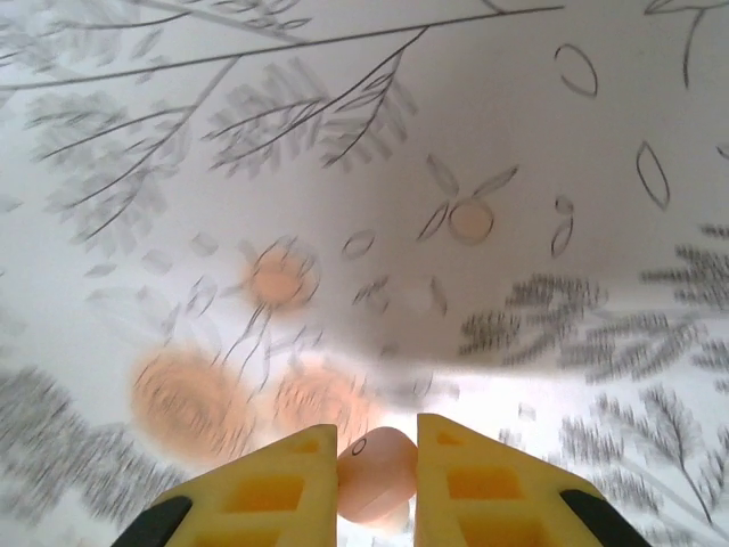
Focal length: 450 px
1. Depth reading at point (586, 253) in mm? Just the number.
92
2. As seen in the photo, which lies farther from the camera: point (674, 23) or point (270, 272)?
point (270, 272)
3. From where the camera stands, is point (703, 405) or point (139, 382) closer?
point (703, 405)
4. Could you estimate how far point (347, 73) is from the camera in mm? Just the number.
91
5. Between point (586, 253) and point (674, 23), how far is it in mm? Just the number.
43
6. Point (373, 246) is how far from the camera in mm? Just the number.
102
